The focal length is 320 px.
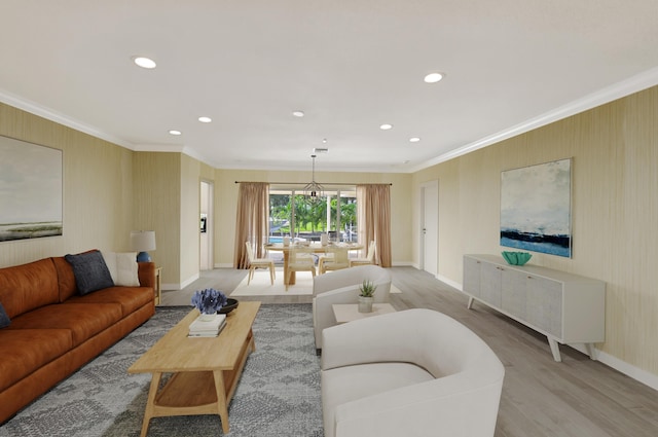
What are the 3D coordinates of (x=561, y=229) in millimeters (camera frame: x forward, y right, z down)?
(3424, 2507, 122)

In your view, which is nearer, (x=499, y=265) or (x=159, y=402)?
(x=159, y=402)

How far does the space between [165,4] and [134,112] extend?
7.68 feet

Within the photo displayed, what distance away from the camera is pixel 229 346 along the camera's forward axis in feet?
7.28

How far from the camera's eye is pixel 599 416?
216 cm

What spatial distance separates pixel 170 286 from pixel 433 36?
17.6ft

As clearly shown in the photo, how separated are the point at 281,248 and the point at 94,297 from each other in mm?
2903

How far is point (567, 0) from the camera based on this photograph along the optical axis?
5.50 feet

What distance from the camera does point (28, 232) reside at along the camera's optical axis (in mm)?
3355

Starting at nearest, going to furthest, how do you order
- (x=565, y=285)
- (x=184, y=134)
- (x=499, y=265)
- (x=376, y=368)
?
(x=376, y=368) < (x=565, y=285) < (x=499, y=265) < (x=184, y=134)

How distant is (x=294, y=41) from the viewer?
6.96ft

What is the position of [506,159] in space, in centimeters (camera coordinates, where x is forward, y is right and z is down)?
(439, 245, -81)

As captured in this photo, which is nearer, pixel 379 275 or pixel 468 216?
pixel 379 275

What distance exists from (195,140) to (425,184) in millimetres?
4867

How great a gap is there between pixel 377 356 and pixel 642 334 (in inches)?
94.0

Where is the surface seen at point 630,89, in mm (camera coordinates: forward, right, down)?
(2703, 2565, -1092)

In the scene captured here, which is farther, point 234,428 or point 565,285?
point 565,285

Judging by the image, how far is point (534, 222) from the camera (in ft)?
12.5

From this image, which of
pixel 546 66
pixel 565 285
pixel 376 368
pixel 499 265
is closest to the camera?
pixel 376 368

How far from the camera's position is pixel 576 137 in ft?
10.8

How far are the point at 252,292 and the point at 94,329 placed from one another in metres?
2.65

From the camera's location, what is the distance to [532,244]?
3.85 metres

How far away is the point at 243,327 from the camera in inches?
101
